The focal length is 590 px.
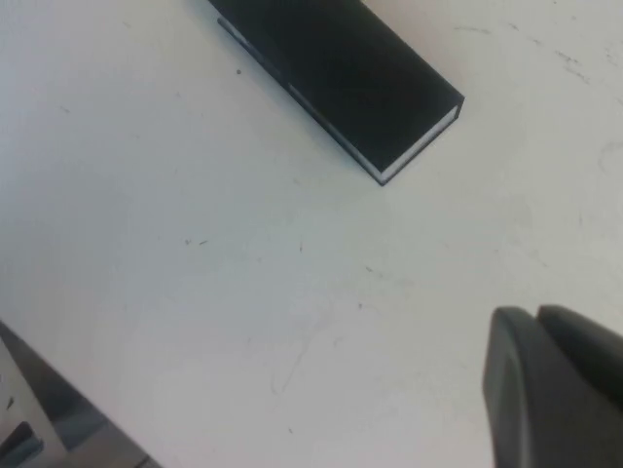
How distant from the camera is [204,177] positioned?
16.81 inches

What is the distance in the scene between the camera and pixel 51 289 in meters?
0.435

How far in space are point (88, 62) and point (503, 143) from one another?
315 millimetres

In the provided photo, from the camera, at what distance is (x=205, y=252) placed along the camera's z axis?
0.419 metres

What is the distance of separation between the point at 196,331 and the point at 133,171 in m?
0.129

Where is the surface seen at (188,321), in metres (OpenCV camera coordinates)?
(-0.084, 0.052, 0.410)

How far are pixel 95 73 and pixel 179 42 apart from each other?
70mm

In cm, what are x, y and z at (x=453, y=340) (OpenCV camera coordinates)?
(9.2, 6.0, 38.0)

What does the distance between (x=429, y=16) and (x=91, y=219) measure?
11.08 inches

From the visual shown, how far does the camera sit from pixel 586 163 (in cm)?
37.8

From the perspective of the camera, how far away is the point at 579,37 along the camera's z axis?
38.9cm

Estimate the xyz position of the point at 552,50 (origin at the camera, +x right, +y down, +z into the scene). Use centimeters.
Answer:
(15.9, -12.9, 39.1)

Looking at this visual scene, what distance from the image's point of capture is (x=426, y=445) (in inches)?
14.54

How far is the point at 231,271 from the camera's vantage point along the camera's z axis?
1.356 feet

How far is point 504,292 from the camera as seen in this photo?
377mm

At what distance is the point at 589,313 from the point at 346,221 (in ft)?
0.532

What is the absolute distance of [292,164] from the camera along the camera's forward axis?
1.365 feet

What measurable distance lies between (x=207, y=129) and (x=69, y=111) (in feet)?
0.374
